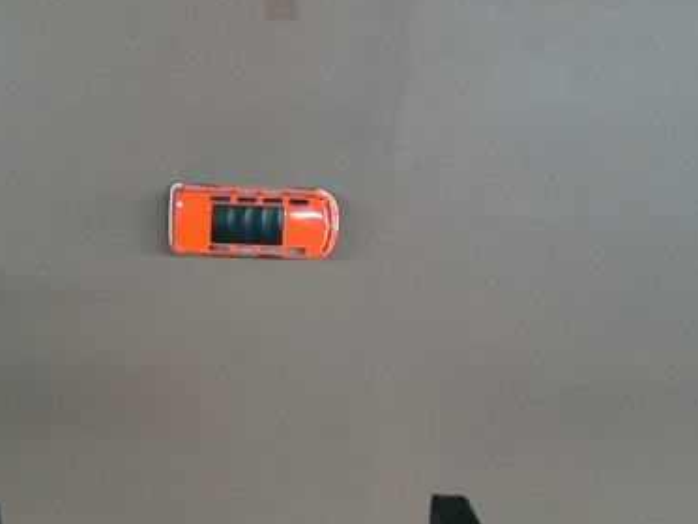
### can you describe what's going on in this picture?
a shiny orange toy vehicle, seen from above, sits on a plain grayish-brown surface. a dark piece, probably part of the gripper, pokes in at the bottom edge, and there's a small brownish patch at the top. the rest of the surface is empty.

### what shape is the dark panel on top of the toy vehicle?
a rectangle

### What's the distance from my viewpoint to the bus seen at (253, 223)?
50.4 cm

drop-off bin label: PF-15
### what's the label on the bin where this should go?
PF-15

